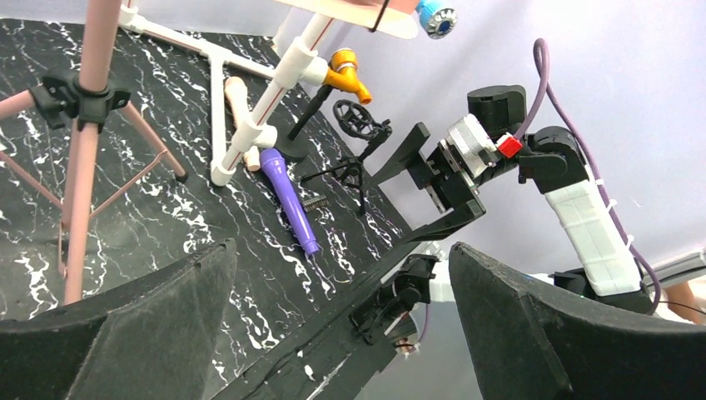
Side offset from my fingertips to the tripod leg at <131, 112> (cm)? Round it. Use signs: + is left. Answer: 22
Determine the axial distance between the fingertips and the tripod leg at <131, 112>. (Unit: cm) Round it. Answer: 22
Would the gripper have to move left or right to meet the pink music stand at <94, 97>? Answer: left
Along the approach axis only, how far from the fingertips to the pink music stand at <94, 97> (cm)? Round it. Answer: 18
